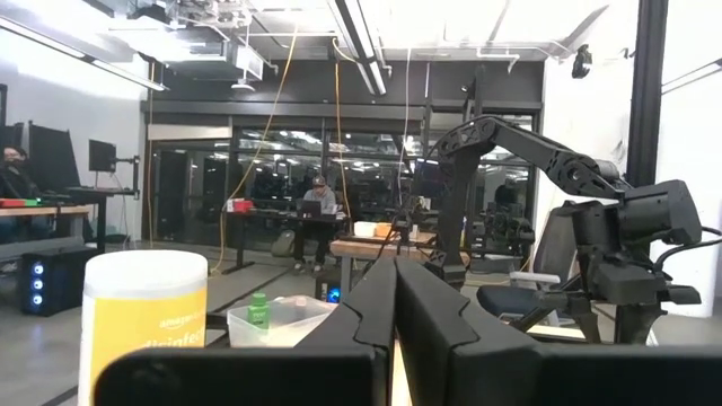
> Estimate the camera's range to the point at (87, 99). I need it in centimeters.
roughly 445.0 cm
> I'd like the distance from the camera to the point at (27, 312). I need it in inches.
roughly 113.1 in
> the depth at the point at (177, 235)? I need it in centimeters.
roughly 517.0 cm
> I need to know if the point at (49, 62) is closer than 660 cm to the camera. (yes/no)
yes
